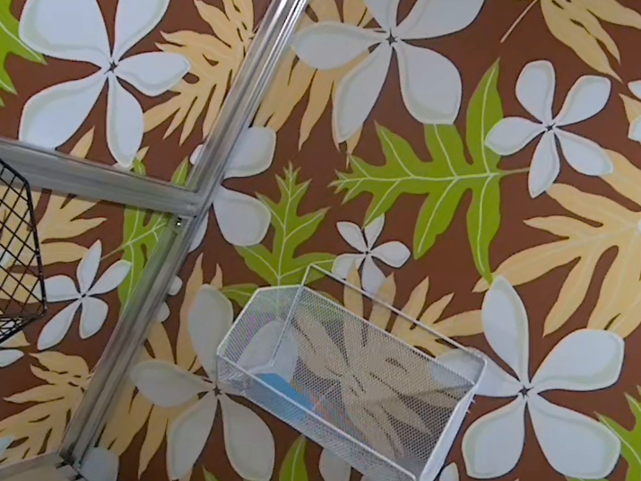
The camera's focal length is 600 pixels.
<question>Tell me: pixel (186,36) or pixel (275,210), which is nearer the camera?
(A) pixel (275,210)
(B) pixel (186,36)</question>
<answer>(B)</answer>
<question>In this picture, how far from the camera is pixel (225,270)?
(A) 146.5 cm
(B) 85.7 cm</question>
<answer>(B)</answer>
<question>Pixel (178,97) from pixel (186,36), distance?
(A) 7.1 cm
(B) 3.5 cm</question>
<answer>(A)</answer>
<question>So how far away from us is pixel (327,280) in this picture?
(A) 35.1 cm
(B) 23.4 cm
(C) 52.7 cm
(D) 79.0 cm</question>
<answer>(D)</answer>
